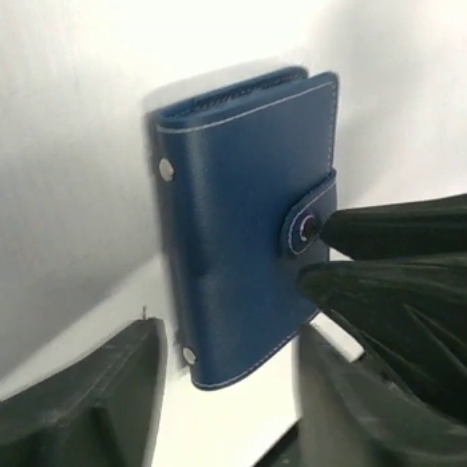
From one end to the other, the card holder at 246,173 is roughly 11.1 centimeters.
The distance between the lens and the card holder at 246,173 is 16.9 centimeters.
